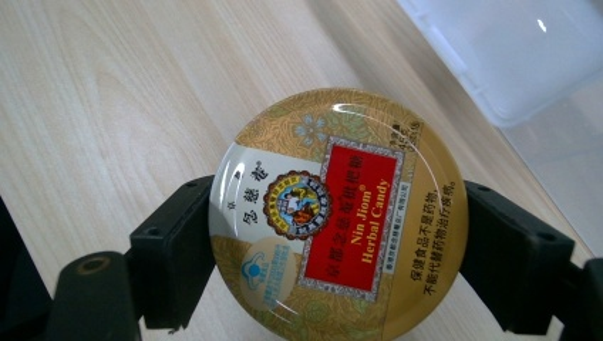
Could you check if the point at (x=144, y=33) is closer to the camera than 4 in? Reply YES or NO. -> NO
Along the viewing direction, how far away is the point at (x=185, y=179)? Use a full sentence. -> From where the picture was taken, the point at (x=185, y=179) is about 6.0 in away.
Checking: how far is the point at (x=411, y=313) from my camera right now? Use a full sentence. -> The distance from the camera to the point at (x=411, y=313) comes out to 3.0 in.
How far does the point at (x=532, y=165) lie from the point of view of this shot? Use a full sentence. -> Seen from the camera, the point at (x=532, y=165) lies at a depth of 6.2 in.
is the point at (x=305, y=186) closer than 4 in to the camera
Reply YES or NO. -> YES
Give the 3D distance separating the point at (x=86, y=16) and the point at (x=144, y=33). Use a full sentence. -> The distance from the point at (x=86, y=16) to the point at (x=144, y=33) is 1.3 in.
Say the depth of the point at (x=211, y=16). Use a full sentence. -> The distance from the camera to the point at (x=211, y=16) is 6.6 in.
